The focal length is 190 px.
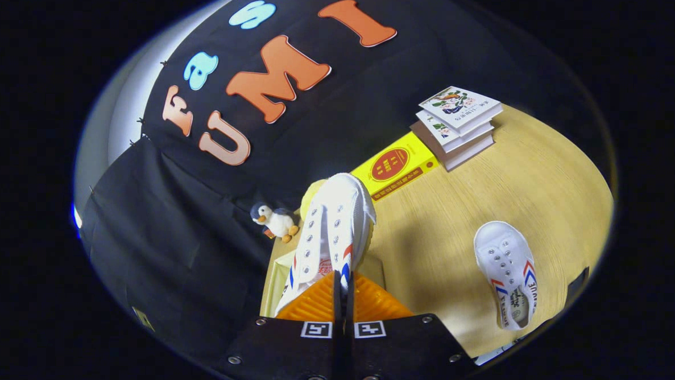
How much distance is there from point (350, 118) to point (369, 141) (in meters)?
0.136

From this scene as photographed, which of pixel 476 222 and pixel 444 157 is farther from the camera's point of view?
pixel 444 157

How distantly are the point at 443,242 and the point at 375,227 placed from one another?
19.2 centimetres

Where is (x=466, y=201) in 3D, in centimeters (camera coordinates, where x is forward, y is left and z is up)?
(32.3, -26.7, -2.6)

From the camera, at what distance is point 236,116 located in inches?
26.45

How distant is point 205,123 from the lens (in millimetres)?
684

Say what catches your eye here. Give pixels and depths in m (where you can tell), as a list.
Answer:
- wooden table (445, 234): 0.312 m
- small plush penguin (274, 219): 0.728 m
- yellow book (397, 165): 0.509 m
- pale storage box (274, 279): 0.361 m
- white canvas shoe (328, 228)

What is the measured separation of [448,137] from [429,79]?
365 mm

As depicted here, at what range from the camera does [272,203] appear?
1043 millimetres

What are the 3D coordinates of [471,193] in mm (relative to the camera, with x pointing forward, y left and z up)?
(323, -283, -6)

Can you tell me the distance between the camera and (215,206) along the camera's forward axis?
0.967 metres

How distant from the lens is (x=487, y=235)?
219 millimetres

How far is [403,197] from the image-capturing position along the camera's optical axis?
469 millimetres

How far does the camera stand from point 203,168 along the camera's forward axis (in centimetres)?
86.8

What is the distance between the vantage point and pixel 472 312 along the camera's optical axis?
0.538ft

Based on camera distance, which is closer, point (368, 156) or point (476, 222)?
point (476, 222)

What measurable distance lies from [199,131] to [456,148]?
3.490 feet

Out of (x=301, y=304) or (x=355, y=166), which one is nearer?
(x=301, y=304)
